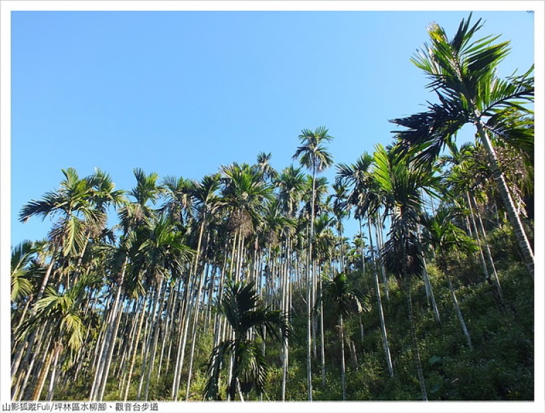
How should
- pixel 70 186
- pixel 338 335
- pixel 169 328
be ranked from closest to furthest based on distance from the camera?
pixel 70 186 → pixel 338 335 → pixel 169 328

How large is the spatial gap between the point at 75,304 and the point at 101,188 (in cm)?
637

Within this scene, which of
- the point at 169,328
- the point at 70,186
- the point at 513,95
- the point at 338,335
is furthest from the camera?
the point at 169,328

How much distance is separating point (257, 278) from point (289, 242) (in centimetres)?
589

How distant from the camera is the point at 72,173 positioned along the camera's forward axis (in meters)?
13.8

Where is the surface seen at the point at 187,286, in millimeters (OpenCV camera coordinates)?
(-5653, 5270, 20562)

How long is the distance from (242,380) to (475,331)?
40.5 ft

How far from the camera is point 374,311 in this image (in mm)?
21484

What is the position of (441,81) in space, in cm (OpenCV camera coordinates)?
(311, -230, 574)

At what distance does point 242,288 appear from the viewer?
839 centimetres

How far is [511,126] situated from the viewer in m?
5.48

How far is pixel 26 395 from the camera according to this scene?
16.5m

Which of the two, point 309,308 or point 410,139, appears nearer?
point 410,139

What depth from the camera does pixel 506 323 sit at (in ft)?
44.2

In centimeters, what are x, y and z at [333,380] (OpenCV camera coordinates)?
(345, 986, 1758)

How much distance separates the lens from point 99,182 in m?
16.3

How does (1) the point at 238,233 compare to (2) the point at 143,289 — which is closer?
(2) the point at 143,289

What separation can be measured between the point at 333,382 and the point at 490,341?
8305 mm

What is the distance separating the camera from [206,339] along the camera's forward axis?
991 inches

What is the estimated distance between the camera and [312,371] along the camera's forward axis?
19.5m

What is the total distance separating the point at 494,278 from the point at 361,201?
328 inches

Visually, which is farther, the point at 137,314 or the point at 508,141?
the point at 137,314

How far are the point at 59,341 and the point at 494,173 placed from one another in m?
14.9
